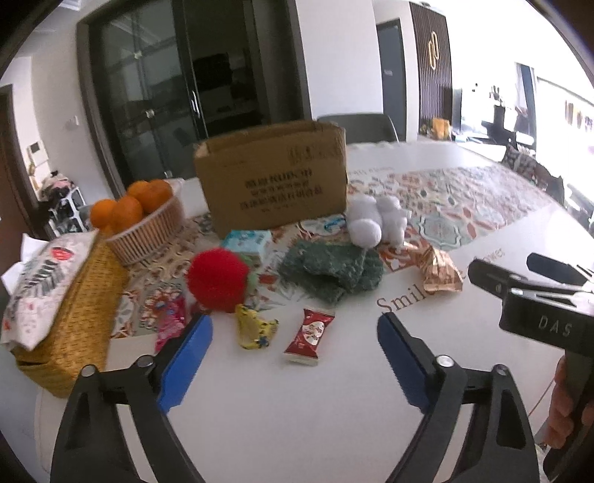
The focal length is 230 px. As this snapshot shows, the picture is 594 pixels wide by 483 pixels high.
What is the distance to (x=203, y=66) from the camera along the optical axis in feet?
4.78

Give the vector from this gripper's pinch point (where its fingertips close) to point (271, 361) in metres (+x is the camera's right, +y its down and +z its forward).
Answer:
(-0.022, 0.075, 0.081)

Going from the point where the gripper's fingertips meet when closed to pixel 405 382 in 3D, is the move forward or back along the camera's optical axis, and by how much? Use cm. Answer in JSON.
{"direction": "back", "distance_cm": 5.9}

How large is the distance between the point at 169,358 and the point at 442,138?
306.7cm

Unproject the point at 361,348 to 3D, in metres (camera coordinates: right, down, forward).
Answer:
(0.068, 0.097, 0.210)

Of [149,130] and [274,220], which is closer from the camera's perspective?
[274,220]

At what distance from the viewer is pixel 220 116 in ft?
6.74

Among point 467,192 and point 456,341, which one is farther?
point 467,192

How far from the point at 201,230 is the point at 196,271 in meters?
0.20

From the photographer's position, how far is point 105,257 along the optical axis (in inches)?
11.18

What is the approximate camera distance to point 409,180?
19.18 inches

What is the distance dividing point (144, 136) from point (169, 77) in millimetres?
464

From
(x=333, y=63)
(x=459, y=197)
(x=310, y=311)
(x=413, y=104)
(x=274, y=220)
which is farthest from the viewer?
(x=413, y=104)

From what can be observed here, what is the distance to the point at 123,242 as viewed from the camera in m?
0.33

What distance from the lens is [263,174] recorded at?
0.32 meters

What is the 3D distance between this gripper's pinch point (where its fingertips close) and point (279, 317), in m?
0.13

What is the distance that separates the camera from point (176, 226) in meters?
0.42

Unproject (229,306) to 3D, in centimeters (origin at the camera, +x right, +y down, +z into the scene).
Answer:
(-7.7, 6.4, 25.8)

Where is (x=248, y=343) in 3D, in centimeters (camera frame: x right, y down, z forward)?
(-4.7, 9.2, 21.6)

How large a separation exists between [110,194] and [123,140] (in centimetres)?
41.5

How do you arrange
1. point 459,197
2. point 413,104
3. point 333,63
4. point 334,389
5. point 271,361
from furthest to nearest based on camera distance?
point 413,104 > point 333,63 > point 459,197 > point 271,361 > point 334,389

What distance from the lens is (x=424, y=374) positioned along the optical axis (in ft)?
0.20

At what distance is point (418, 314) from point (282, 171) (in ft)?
0.88

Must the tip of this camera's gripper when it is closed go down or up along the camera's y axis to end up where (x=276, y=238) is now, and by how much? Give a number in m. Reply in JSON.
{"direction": "up", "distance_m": 0.057}

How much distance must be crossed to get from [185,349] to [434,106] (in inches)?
133.83

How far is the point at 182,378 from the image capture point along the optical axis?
0.240 feet

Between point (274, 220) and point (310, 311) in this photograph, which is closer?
point (310, 311)
